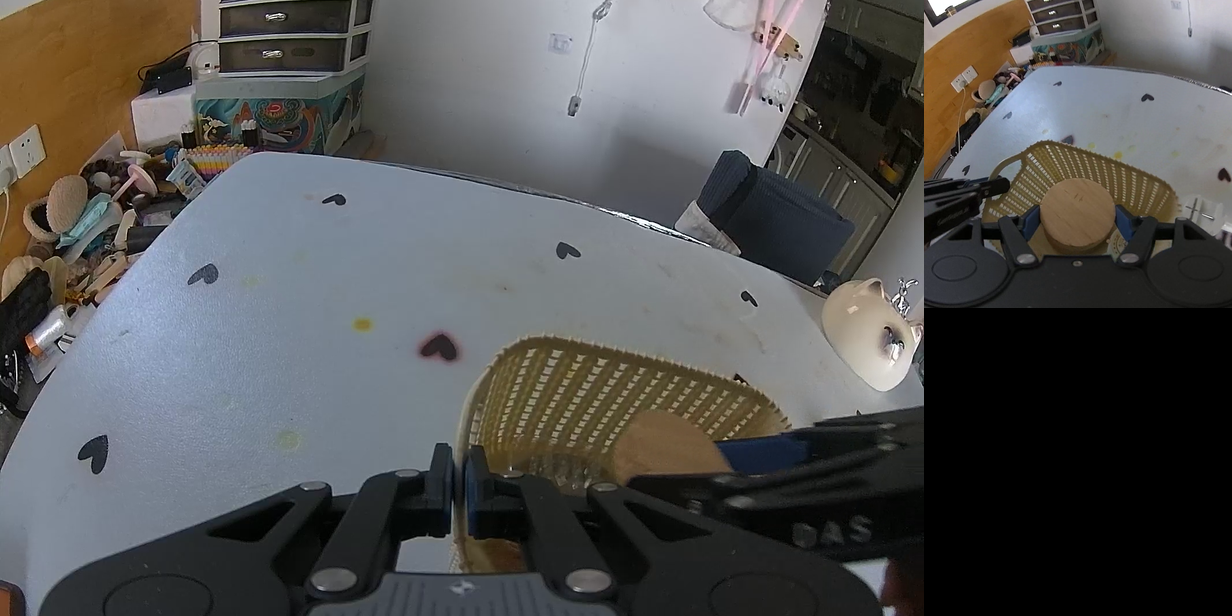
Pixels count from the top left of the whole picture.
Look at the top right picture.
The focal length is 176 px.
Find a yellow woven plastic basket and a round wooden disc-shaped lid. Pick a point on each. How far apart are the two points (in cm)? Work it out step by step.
Yellow woven plastic basket: pixel (1099, 170), depth ≈ 19.7 cm
Round wooden disc-shaped lid: pixel (1077, 210), depth ≈ 12.3 cm
Difference across the image ≈ 3.5 cm
Depth difference = 19.7 − 12.3 = 7.4 cm
Total distance = √(difference across the image² + depth difference²) = √(3.5² + 7.4²) = 8.2 cm
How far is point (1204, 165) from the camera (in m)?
0.23
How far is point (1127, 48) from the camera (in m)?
0.91
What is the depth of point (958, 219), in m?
0.11
